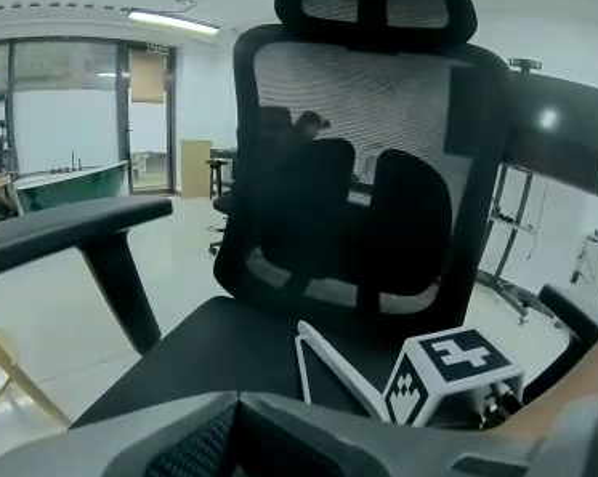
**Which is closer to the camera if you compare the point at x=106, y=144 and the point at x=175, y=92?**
The point at x=106, y=144

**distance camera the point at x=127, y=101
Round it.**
Roughly 4.3 metres

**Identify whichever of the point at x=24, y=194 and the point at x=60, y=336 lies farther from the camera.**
The point at x=24, y=194

